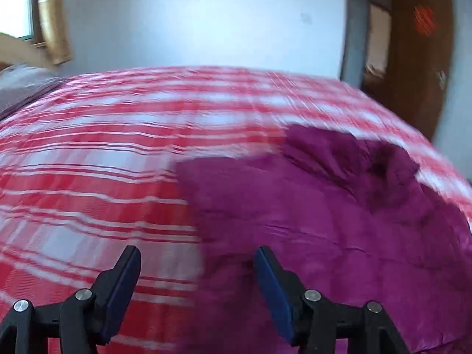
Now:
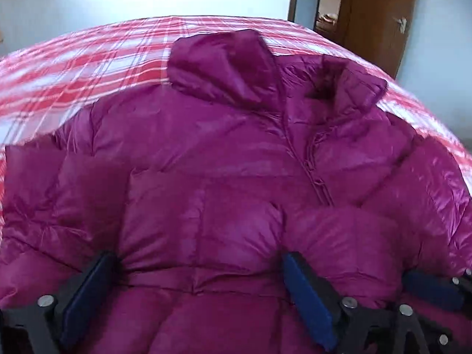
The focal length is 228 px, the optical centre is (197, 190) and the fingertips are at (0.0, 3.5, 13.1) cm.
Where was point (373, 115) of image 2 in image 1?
[411, 187]
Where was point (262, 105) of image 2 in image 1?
[347, 181]
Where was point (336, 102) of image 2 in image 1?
[388, 179]
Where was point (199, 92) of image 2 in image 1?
[305, 166]
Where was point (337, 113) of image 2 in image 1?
[388, 187]
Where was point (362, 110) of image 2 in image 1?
[404, 185]
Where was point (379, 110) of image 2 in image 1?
[416, 182]
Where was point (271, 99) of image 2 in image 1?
[354, 179]
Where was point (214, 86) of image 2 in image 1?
[319, 165]
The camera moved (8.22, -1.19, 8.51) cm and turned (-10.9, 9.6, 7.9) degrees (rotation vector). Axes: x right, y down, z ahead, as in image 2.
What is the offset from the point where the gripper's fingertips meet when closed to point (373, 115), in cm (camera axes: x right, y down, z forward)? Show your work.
Match in image 1: (411, 187)
Lens distortion: too large to triangulate
Estimated depth ~ 17.9 cm
Right of the camera ~ 18.8 cm
Down from the camera ~ -8.0 cm
Offset = (right, down, depth) - fingertips = (18.8, -8.0, 17.9) - (0.0, 3.5, 13.1) = (18.8, -11.5, 4.8) cm
Would closing now pinch that exact spot? no
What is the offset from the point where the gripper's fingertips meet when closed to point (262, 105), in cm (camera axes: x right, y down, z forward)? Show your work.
Match in image 1: (347, 181)
Lens distortion: too large to triangulate
Estimated depth ~ 16.0 cm
Right of the camera ~ 5.0 cm
Down from the camera ~ -6.5 cm
Offset = (right, down, depth) - fingertips = (5.0, -6.5, 16.0) - (0.0, 3.5, 13.1) = (5.0, -10.0, 2.9) cm
Would closing now pinch that exact spot? no
